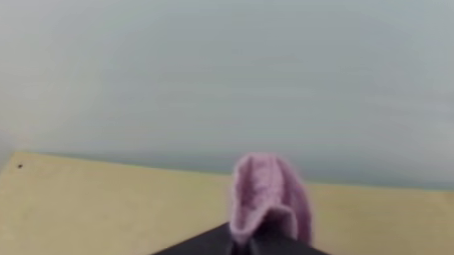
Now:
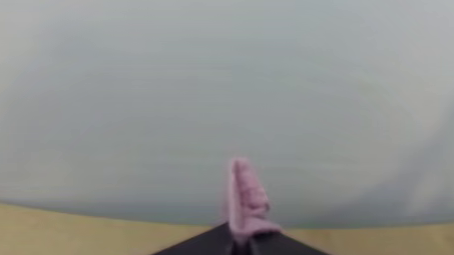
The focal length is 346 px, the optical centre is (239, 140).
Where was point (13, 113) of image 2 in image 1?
[79, 37]
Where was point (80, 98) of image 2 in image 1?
[167, 9]
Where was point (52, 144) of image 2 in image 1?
[130, 75]
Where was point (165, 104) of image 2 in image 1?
[280, 14]
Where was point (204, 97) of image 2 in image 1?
[330, 5]
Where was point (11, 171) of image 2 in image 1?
[78, 115]
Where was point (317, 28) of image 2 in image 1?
out of view
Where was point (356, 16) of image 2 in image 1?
out of view
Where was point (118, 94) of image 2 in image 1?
[217, 1]
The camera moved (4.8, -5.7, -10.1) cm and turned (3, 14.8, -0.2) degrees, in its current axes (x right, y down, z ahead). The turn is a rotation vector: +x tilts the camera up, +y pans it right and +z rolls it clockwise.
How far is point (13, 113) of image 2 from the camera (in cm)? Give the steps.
Same point in image 1: (79, 37)
Lens distortion: too large to triangulate
Depth by eye: about 37.0 cm
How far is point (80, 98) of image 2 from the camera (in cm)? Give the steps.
Same point in image 1: (167, 9)
Lens distortion: too large to triangulate
Depth by eye: about 38.1 cm
